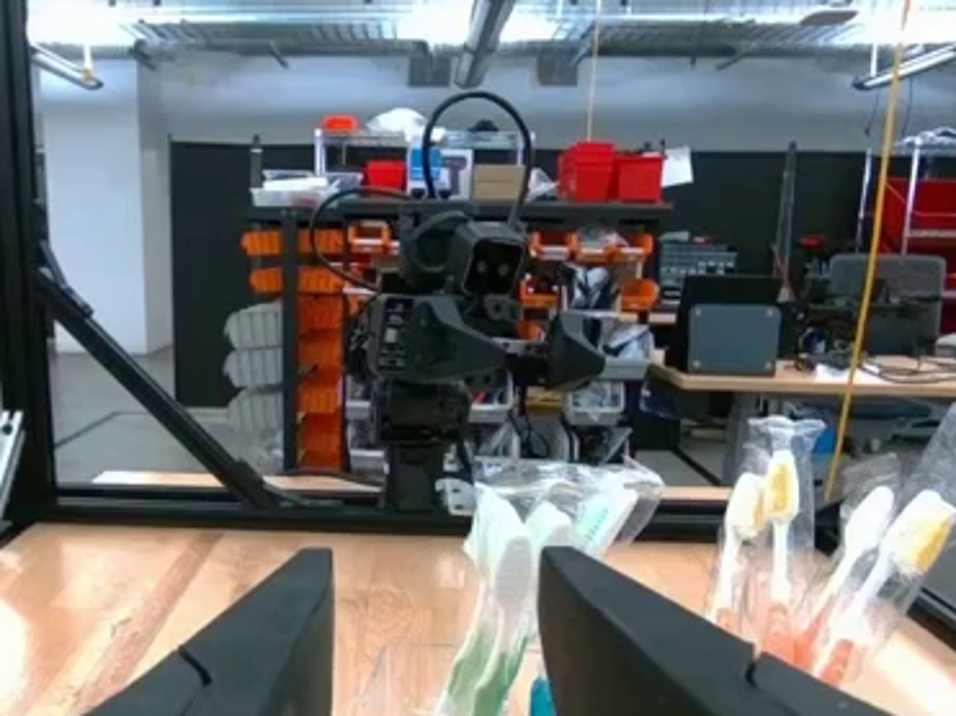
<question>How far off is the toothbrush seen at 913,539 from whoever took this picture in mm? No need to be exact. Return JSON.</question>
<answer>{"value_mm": 318}</answer>
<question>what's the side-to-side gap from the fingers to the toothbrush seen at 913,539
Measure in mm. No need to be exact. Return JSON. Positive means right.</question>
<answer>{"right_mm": 203}</answer>
